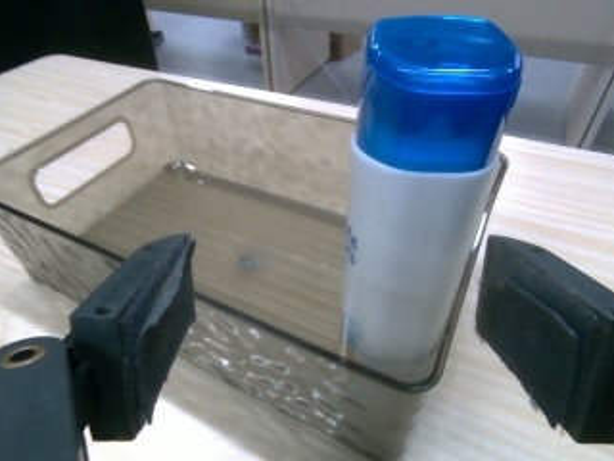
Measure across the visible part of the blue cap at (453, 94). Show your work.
Actual span ~ 3.1 cm
Endpoints: (364, 85), (512, 101)
Span in the image = sqrt((512 - 364)**2 + (101 - 85)**2) = 149 px
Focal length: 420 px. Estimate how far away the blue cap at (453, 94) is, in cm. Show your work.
Depth = focal length * actual span / span in the image = 420 * 3.1 / 149 = 8.7 cm
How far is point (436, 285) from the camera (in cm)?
10.9
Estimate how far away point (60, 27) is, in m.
1.158
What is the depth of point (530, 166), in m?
0.349
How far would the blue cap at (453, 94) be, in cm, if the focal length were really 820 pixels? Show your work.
Depth = focal length * actual span / span in the image = 820 * 3.1 / 149 = 17.1 cm
